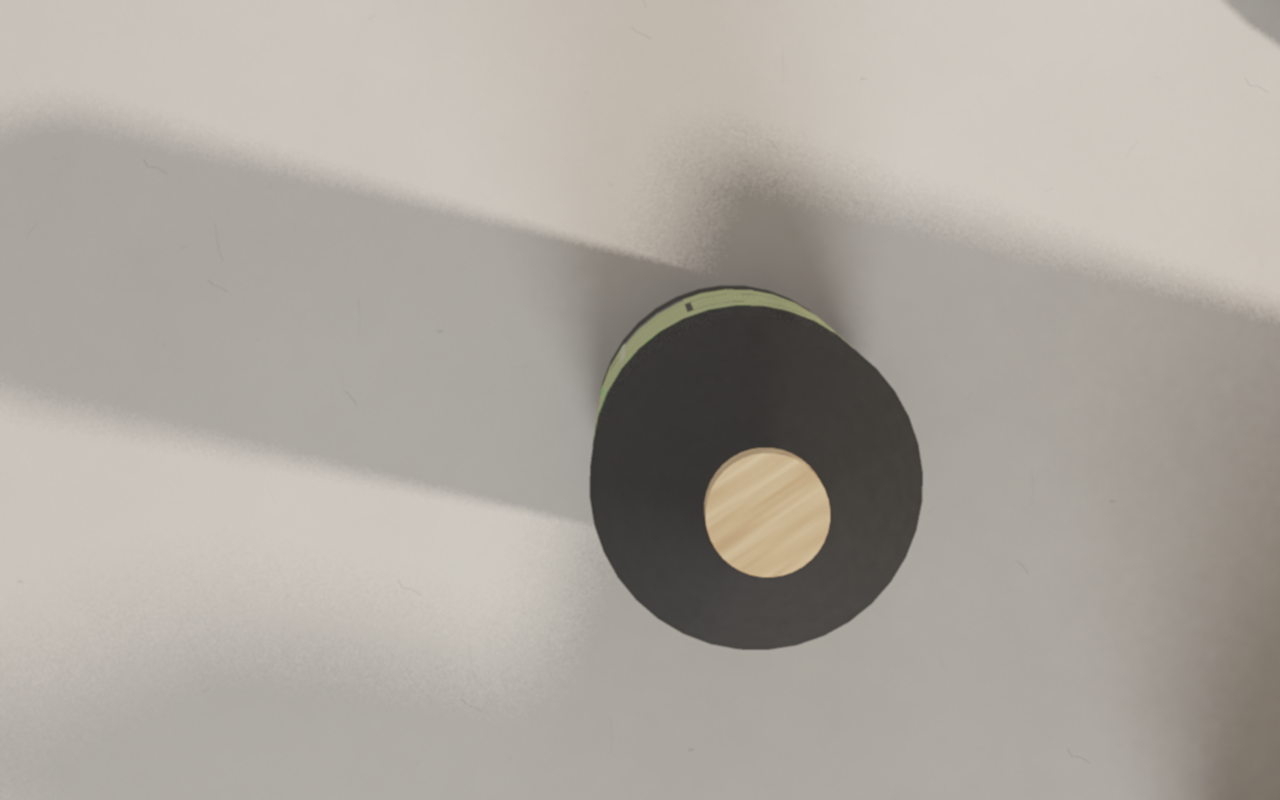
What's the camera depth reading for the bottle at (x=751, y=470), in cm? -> Approximately 83.9 cm.
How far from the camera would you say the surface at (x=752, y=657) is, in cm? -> Approximately 115.6 cm.
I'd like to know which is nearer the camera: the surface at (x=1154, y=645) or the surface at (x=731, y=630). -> The surface at (x=731, y=630).
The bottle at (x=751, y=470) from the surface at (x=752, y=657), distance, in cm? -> Approximately 32.4 cm.
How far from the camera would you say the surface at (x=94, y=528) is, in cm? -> Approximately 115.2 cm.
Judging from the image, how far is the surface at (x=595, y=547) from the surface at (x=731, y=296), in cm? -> Approximately 13.5 cm.
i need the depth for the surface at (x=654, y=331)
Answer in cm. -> Approximately 101.4 cm.
